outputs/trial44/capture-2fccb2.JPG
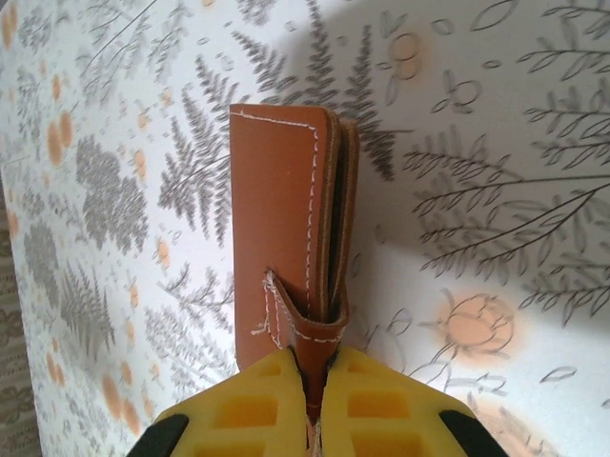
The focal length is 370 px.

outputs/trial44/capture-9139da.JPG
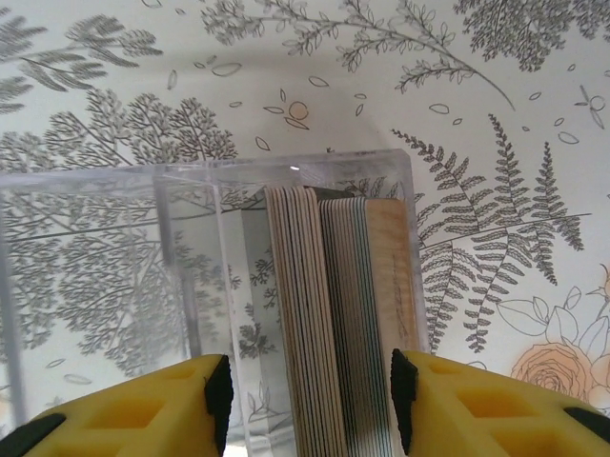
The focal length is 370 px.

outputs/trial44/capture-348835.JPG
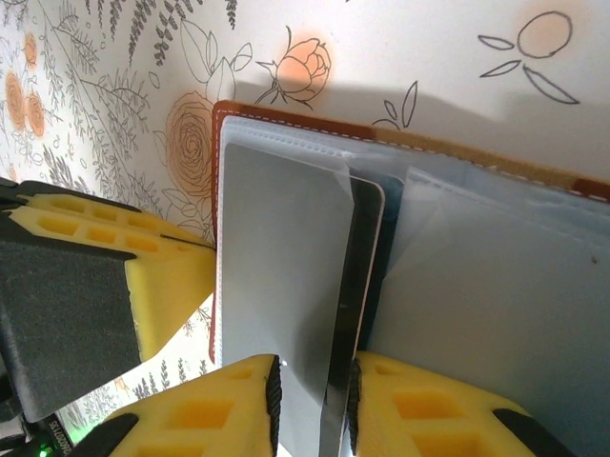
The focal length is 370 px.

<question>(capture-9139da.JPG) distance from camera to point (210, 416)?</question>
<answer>7.5 cm</answer>
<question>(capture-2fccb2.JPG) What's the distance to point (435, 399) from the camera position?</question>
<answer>6.5 cm</answer>
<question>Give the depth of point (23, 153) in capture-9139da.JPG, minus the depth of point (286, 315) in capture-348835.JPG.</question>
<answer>3.0 cm</answer>
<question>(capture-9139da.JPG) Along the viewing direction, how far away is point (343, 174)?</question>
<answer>15.0 cm</answer>
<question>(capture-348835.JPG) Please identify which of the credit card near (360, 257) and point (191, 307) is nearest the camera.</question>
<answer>the credit card near (360, 257)</answer>
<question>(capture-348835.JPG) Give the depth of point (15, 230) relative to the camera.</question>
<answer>9.6 cm</answer>
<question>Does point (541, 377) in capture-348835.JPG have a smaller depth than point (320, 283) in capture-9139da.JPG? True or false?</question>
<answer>true</answer>
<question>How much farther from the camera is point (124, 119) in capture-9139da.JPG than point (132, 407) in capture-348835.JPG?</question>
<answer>7.4 cm</answer>
